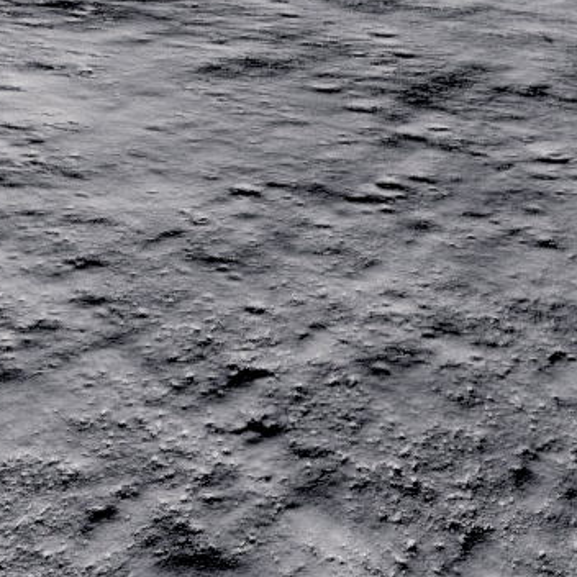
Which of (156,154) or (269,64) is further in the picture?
(269,64)

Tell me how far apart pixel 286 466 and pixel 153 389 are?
241 cm

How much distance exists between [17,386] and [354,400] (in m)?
5.10

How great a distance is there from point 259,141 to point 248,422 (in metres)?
9.81

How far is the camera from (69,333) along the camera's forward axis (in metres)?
9.39

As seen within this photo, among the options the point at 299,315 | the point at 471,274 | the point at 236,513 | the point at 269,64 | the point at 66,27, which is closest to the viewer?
the point at 236,513

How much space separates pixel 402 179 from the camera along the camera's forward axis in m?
14.4

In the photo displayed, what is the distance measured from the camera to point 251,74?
20.1m

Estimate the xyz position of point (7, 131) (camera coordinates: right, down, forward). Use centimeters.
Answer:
(-766, -439, 1491)

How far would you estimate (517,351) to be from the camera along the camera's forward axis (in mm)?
9745

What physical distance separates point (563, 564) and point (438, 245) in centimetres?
695

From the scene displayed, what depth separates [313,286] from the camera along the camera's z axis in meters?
10.8

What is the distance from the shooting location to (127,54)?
69.1 feet

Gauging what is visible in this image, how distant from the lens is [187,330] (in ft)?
31.7

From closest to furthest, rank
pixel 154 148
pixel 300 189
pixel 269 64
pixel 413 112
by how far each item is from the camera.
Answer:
pixel 300 189 < pixel 154 148 < pixel 413 112 < pixel 269 64

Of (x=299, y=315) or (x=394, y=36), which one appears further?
(x=394, y=36)

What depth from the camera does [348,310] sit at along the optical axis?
10.3 metres

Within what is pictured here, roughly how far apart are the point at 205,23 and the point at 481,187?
1778 cm

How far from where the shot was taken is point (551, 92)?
2001 centimetres

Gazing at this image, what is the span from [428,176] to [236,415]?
31.0 feet

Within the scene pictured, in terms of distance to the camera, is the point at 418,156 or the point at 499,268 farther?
the point at 418,156

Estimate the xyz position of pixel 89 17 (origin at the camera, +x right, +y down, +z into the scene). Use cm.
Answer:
(-942, -1302, 2477)

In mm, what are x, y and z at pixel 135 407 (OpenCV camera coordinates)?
(-2232, 1714, 8395)
